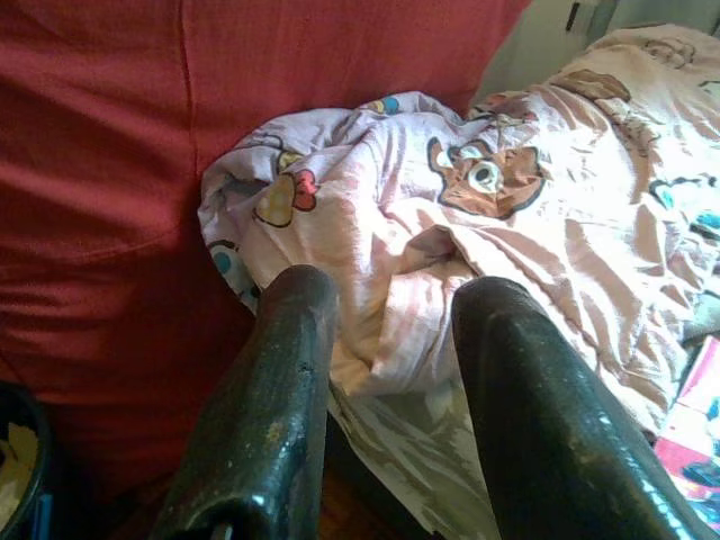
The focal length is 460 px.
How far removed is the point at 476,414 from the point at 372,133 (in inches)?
17.90

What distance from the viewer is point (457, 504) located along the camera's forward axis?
17.19 inches

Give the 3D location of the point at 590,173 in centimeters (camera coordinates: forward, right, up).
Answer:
(59.8, 29.8, 12.5)

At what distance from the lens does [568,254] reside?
453 mm

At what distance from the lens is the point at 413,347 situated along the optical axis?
35.7 centimetres

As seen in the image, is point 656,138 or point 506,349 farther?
point 656,138

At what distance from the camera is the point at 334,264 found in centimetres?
41.8

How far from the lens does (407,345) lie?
14.01 inches

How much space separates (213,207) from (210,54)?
0.161 meters

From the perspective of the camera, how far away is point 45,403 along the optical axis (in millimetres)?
502

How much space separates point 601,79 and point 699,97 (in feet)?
0.545

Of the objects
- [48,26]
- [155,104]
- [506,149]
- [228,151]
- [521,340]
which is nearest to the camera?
[521,340]

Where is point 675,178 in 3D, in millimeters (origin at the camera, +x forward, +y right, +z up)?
(593, 408, 119)

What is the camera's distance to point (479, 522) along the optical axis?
1.390ft

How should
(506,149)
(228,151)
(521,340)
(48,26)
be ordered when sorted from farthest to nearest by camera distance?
(506,149)
(228,151)
(48,26)
(521,340)

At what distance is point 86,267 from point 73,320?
2.74 inches

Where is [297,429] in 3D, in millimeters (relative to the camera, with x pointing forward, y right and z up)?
(57, -8, -20)

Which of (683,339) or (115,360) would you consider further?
(115,360)

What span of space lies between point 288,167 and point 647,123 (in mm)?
543

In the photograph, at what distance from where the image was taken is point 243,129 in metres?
0.494

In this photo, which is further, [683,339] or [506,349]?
[683,339]

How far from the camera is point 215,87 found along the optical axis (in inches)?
16.44

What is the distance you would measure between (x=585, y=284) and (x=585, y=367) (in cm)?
39.5
